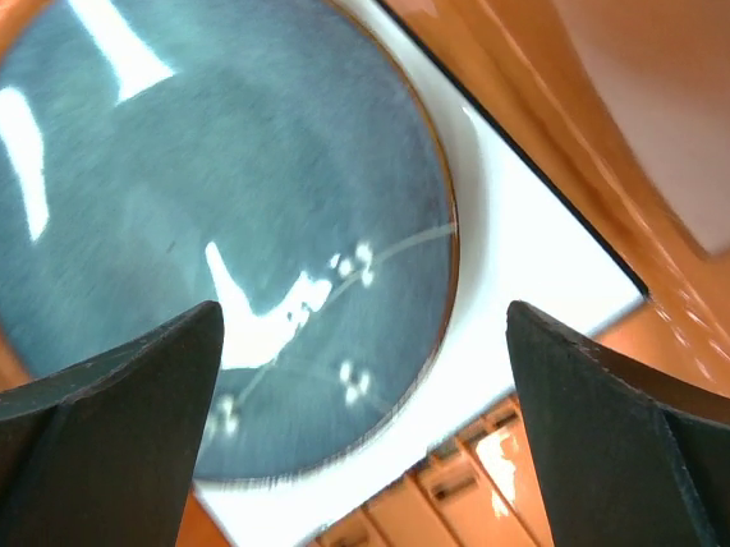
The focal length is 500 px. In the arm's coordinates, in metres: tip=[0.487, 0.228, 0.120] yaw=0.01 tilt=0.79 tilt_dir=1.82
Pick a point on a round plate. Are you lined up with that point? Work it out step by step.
Round plate: pixel (193, 132)
Where the gripper would land if lowered vertically: (391, 285)
Error right in the picture ≈ -0.082 m
Error up in the picture ≈ 0.059 m
Picture right, in the arm's axes = (cos(yaw), sin(yaw)) = (cos(0.01), sin(0.01)) = (1.000, 0.010)
Picture up, in the arm's axes = (-sin(yaw), cos(yaw)) = (-0.010, 1.000)
Move = error right * picture right + error up * picture up = -0.082 * (1.000, 0.010) + 0.059 * (-0.010, 1.000) = (-0.083, 0.058) m
Goal = tip + move = (0.487, 0.228) + (-0.083, 0.058) = (0.404, 0.286) m
Length of the move = sqrt((-0.083)^2 + 0.058^2) = 0.101 m
Lined up (within 0.02 m)? 0.101 >= 0.02, so no
